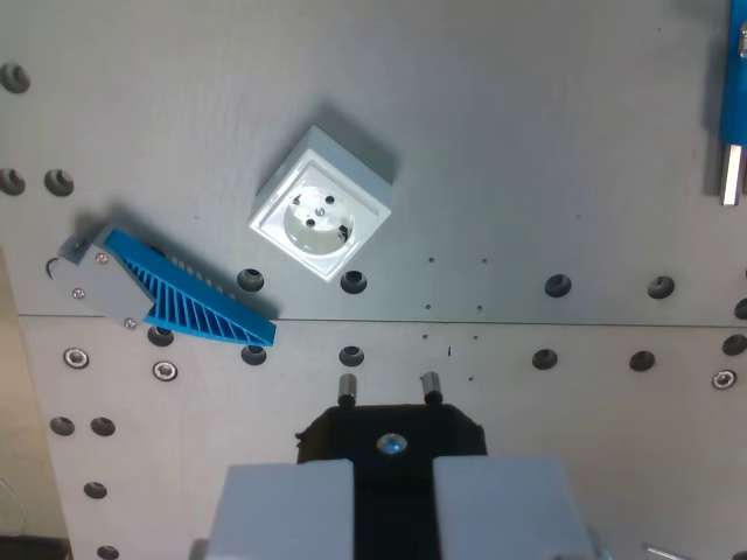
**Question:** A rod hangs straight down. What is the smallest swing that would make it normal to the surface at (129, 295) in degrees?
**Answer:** approx. 2°

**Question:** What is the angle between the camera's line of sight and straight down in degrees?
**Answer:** approx. 28°

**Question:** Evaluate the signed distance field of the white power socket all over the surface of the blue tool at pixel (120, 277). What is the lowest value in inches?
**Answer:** approx. 2.6 in

